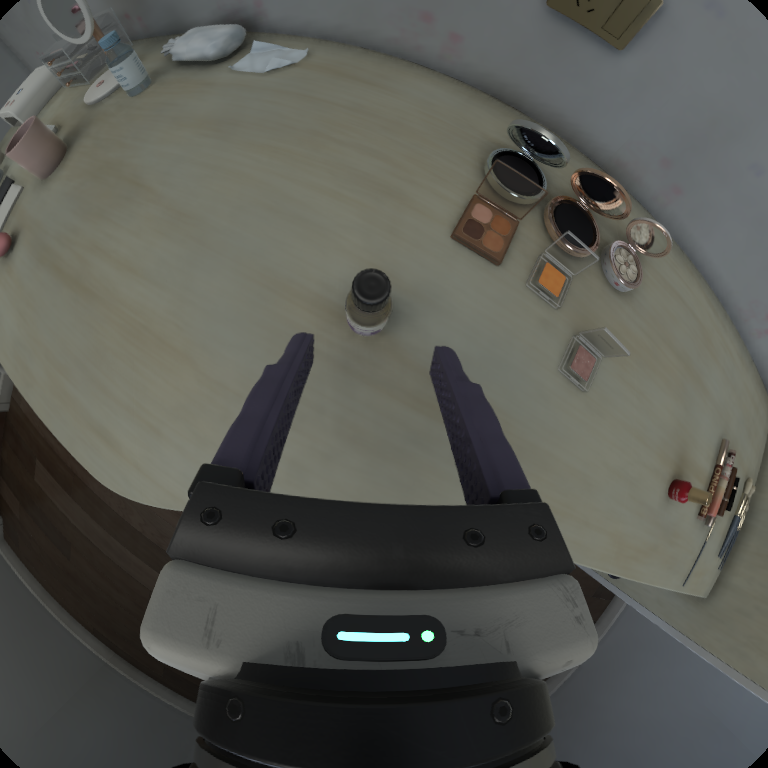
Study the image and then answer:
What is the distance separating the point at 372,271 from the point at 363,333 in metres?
0.072

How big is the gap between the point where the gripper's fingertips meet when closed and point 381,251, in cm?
13.4

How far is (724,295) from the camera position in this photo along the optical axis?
29.0 cm

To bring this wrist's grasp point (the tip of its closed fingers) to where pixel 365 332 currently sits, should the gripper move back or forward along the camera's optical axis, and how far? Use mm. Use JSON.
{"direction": "forward", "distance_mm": 67}

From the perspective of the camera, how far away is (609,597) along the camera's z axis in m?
1.107

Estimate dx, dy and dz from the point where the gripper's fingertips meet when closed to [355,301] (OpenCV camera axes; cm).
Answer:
(-1.1, -3.2, 1.5)

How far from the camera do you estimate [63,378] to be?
8.91 inches

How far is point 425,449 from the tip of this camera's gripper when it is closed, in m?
0.123

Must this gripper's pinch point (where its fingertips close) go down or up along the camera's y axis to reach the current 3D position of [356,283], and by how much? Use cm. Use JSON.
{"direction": "up", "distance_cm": 4.0}

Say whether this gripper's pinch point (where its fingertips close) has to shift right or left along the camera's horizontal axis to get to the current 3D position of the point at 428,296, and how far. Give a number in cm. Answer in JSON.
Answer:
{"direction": "right", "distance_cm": 4.3}

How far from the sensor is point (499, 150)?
0.837 feet

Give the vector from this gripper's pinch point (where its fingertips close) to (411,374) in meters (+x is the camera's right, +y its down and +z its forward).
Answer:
(0.028, 0.008, 0.092)

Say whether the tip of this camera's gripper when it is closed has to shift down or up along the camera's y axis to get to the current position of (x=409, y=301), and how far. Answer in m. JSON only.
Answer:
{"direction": "up", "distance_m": 0.053}

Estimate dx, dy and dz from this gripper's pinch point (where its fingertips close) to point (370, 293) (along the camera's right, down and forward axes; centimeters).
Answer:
(-0.2, -3.5, 0.6)

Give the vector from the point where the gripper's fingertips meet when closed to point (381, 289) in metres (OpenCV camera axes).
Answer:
(0.004, -0.037, 0.007)

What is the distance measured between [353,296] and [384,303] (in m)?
0.019

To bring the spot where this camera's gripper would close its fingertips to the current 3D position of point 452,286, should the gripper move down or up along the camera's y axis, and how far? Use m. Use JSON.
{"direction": "up", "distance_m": 0.068}

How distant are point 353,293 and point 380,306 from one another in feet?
0.059

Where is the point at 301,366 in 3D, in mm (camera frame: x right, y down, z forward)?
(-35, -8, 134)

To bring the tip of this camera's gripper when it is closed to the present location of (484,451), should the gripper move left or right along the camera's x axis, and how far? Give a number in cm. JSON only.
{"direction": "right", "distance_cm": 3.7}
